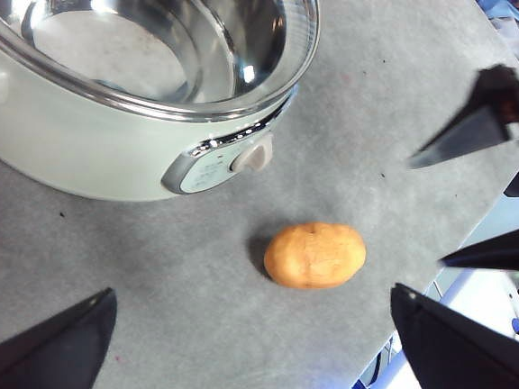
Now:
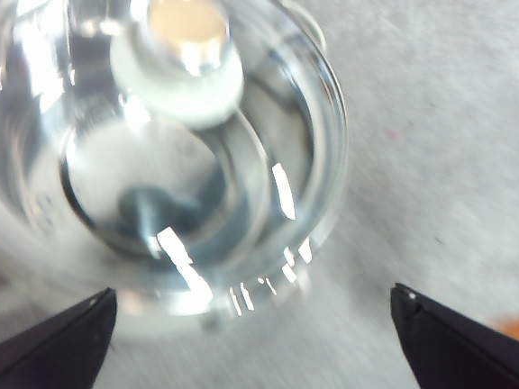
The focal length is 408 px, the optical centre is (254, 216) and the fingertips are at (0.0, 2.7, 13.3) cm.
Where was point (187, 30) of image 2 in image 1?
out of view
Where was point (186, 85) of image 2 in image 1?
out of view
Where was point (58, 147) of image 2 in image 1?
[24, 7]
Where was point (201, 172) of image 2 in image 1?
[167, 77]
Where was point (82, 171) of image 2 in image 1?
[47, 38]
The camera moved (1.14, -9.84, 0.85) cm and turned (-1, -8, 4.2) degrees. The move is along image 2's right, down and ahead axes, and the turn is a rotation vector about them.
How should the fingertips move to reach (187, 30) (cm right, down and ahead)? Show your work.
Same point in image 1: out of view, so can't triangulate
Depth by eye ~ 19.7 cm
Right of the camera = (x - centre x) * depth / focal length = (187 - 254) * 19.7 / 408 = -3.2 cm
Down from the camera = (y - centre y) * depth / focal length = (30 - 216) * 19.7 / 408 = -9.0 cm
From the fingertips = (right, down, depth) - fingertips = (-3.2, -9.0, 19.7) - (0.0, 2.7, 13.3) = (-3.2, -11.7, 6.4) cm
If I closed now, would that point be between the fingertips? no
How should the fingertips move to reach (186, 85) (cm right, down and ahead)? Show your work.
Same point in image 1: out of view, so can't triangulate
Depth by eye ~ 20.2 cm
Right of the camera = (x - centre x) * depth / focal length = (186 - 254) * 20.2 / 408 = -3.4 cm
Down from the camera = (y - centre y) * depth / focal length = (85 - 216) * 20.2 / 408 = -6.5 cm
From the fingertips = (right, down, depth) - fingertips = (-3.4, -6.5, 20.2) - (0.0, 2.7, 13.3) = (-3.4, -9.2, 6.9) cm
If I closed now, would that point be between the fingertips? no
